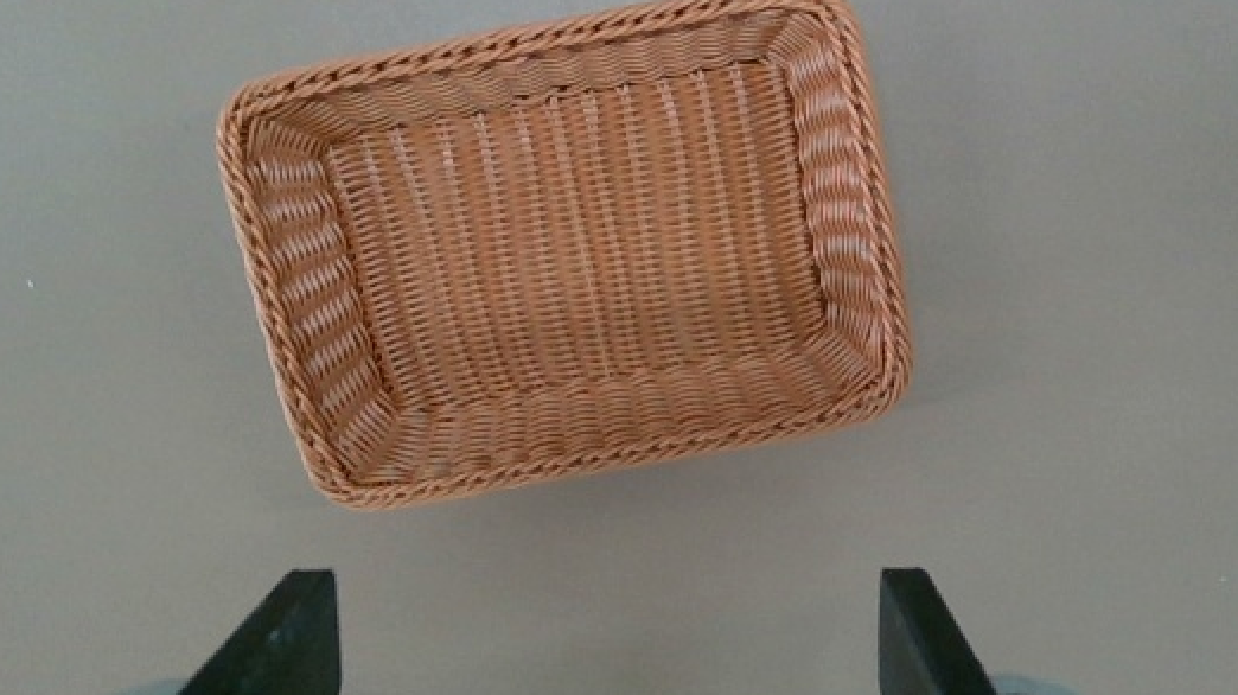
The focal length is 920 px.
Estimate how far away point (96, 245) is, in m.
0.544
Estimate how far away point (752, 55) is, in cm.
52.2
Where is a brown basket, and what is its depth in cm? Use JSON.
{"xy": [575, 245], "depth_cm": 54.3}
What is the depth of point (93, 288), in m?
0.547
